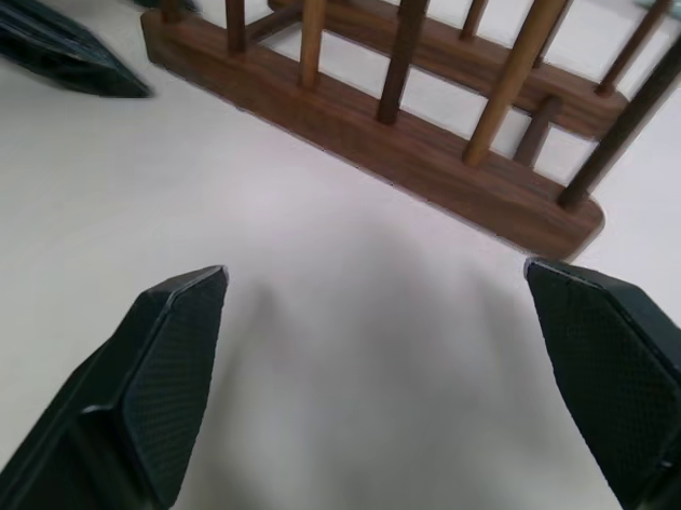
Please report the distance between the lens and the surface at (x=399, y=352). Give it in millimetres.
About 122 millimetres from the camera.
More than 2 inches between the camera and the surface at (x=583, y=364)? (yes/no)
yes
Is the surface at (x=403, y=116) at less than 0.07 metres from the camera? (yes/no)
no
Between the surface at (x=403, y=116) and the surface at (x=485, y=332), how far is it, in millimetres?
~88 millimetres
